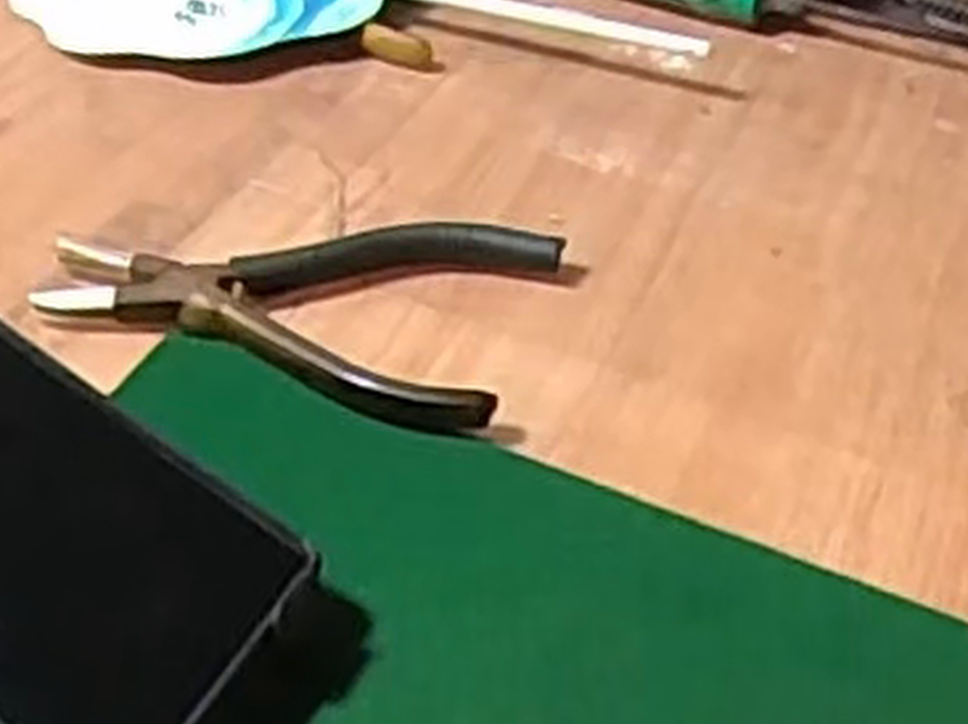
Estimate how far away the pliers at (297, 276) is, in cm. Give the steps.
Edges: (59, 282), (558, 279)
Physical span parallel to the image plane ≈ 14.7 cm
Span in the image = √((558 − 59)² + (282 − 279)²) = 499 px
Focal length ≈ 1550 px
Distance = focal length × physical span / span in the image = 1550 × 14.7 / 499 = 45.7 cm
